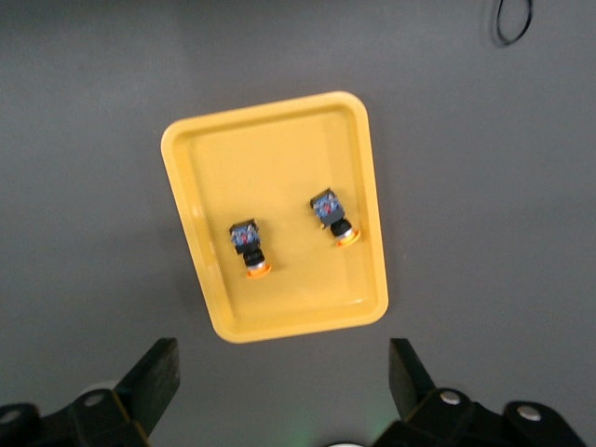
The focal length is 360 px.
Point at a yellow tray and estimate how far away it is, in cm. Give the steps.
Location: (240, 165)
Edges: (259, 105), (299, 333)
Size in pixels = √((299 - 259)² + (333 - 105)²) = 231 px
True size ≈ 33.4 cm
Depth = focal length × true size / size in pixels = 360 × 33.4 / 231 = 52.1 cm
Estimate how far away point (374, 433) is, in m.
0.645
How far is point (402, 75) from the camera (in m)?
0.459
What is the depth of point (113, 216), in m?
0.521
